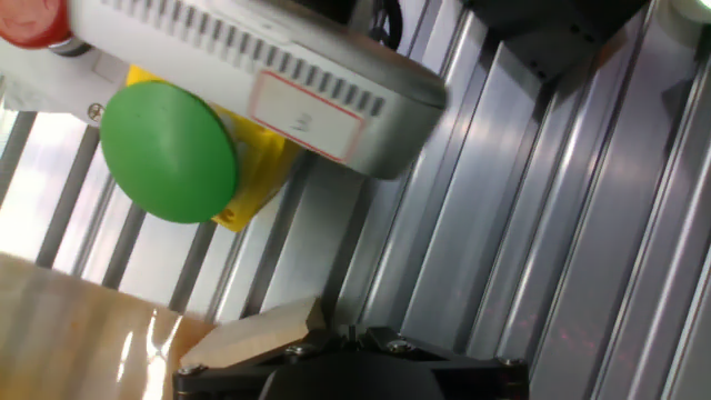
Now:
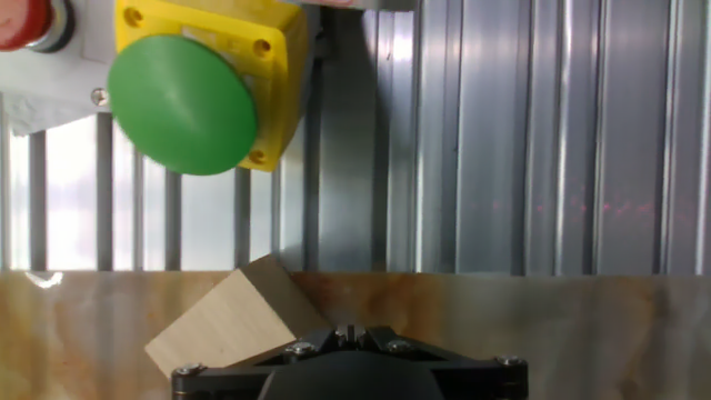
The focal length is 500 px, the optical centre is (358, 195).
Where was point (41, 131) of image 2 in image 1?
[33, 112]
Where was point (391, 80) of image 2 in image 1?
hidden
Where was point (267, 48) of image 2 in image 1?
hidden
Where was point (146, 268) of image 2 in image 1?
[84, 278]
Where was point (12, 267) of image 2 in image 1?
out of view
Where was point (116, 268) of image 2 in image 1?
[55, 267]
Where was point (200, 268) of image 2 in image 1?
[137, 295]
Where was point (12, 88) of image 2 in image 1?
[15, 77]
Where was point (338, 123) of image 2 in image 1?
[318, 196]
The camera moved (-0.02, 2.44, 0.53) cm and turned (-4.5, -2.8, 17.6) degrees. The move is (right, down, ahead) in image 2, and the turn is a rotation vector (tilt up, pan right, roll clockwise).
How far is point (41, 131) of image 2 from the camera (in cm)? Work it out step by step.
Match in image 1: (33, 112)
Lens distortion: small
With the camera's turn undone = (33, 112) rotated by (4.5, 2.8, -17.6) degrees = (49, 172)
Parallax in y = 172 − 131 = 41 px
Pixels from centre = 172 − 195 = -23 px
Depth = (focal length × move down − pixels from centre × move ahead) ÷ parallax = (500 × 2.44 − (-23) × 0.53) ÷ 41 = (1220 − (-12.19)) ÷ 41 = 1232.19 ÷ 41 = 30.1 cm
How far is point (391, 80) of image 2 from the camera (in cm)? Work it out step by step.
Match in image 1: hidden, so can't triangulate
Depth ≈ 28.7 cm
